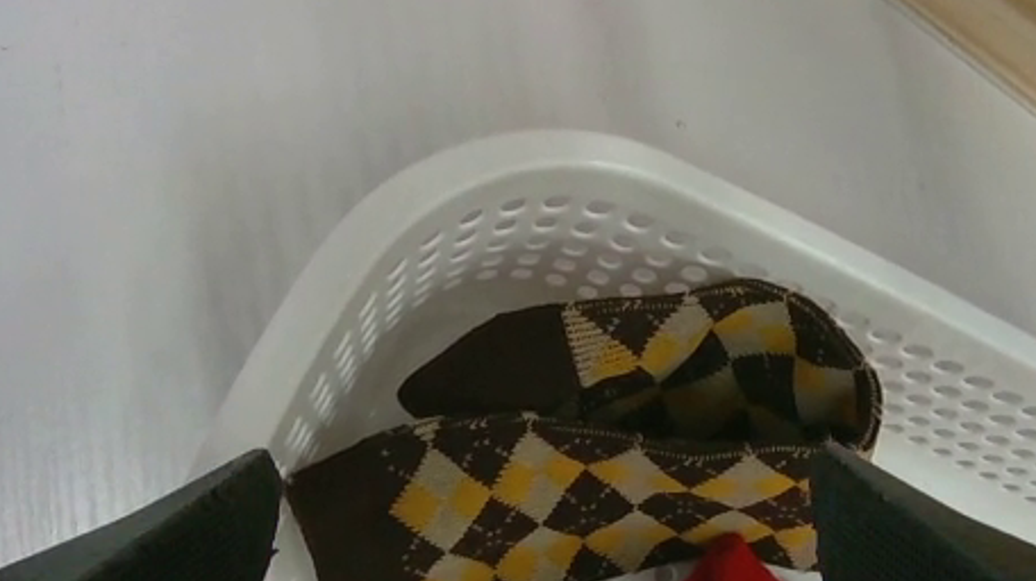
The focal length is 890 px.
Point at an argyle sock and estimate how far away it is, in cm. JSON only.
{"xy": [744, 361], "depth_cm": 27.6}
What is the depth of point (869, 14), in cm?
35.5
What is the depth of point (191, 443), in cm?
26.1
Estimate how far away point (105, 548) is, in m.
0.100
